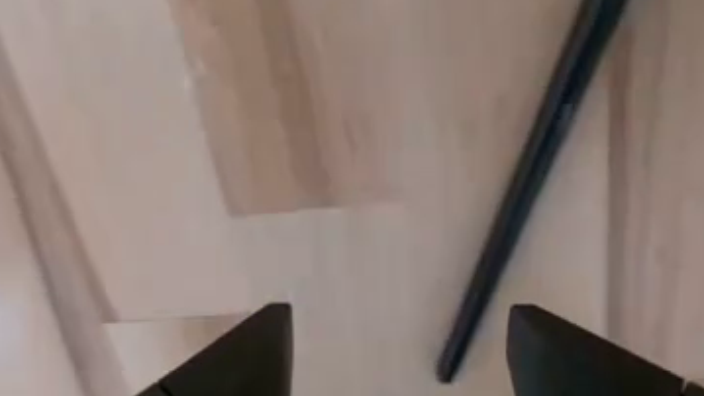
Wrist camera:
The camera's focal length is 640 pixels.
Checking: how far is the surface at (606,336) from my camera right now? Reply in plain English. The surface at (606,336) sits about 16.1 cm away.
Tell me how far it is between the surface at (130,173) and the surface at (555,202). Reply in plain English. It comes to 10.3 cm.
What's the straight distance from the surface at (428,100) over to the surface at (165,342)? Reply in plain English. Straight line: 10.0 cm.
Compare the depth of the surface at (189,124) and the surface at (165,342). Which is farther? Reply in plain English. That's the surface at (165,342).
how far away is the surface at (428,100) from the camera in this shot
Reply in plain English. 14.2 cm, roughly.
